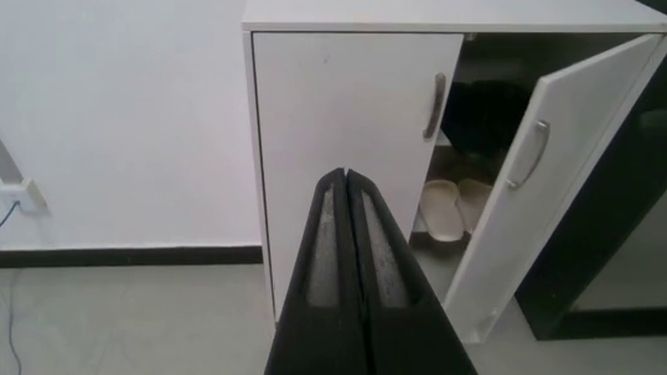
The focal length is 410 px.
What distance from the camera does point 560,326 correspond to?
3.494ft

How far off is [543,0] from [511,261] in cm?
48.3

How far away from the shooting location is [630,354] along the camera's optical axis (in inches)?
43.78

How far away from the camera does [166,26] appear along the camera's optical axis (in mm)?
754

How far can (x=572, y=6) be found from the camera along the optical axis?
0.562 meters

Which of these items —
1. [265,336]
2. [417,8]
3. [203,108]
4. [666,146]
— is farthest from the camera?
[265,336]

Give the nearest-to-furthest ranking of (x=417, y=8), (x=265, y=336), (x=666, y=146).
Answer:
1. (x=417, y=8)
2. (x=666, y=146)
3. (x=265, y=336)

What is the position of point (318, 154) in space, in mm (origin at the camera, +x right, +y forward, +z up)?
(-25, 602, 49)

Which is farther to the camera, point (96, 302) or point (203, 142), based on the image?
point (96, 302)

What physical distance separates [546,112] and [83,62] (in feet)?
2.673

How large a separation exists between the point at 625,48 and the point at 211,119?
0.729 meters

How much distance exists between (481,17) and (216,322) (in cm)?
94.1

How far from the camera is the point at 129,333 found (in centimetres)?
103.0

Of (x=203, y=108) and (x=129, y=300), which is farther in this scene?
(x=129, y=300)

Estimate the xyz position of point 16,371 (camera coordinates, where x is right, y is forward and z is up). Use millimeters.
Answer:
(-782, 943, -456)

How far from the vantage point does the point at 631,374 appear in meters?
1.072

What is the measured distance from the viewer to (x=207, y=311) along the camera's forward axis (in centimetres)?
109.2

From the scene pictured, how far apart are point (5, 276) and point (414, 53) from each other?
1.292 m

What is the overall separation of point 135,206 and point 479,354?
0.972m

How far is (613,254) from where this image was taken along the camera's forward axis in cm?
82.0

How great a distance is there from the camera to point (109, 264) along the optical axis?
1152 mm

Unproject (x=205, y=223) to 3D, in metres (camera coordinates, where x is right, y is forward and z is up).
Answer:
(-0.355, 1.099, -0.098)

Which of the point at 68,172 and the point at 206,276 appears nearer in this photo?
the point at 68,172
